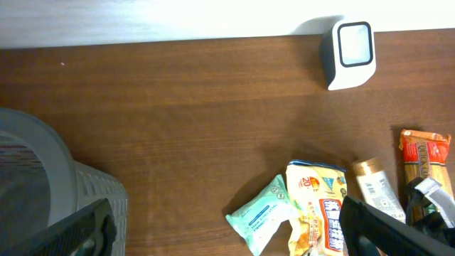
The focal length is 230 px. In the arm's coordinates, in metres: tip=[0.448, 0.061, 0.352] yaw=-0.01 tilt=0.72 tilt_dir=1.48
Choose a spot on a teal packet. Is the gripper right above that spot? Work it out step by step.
Teal packet: at (254, 220)
Going straight down, the gripper lands at: (213, 194)
Gap right in the image ≈ 0.074 m
Gap up in the image ≈ -0.044 m
Image right, in the arm's axes = (cos(yaw), sin(yaw)) = (cos(-0.01), sin(-0.01)) = (1.000, -0.010)
Image up, in the arm's axes = (-sin(yaw), cos(yaw)) = (0.010, 1.000)
Move = gap right * image right + gap up * image up = 0.074 * (1.000, -0.010) + (-0.044) * (0.010, 1.000) = (0.074, -0.045) m
Target = tip + move = (0.448, 0.061) + (0.074, -0.045) = (0.522, 0.016) m
Length of the move = sqrt(0.074^2 + (-0.045)^2) = 0.087 m
Lined up (within 0.02 m)? 0.087 >= 0.02, so no
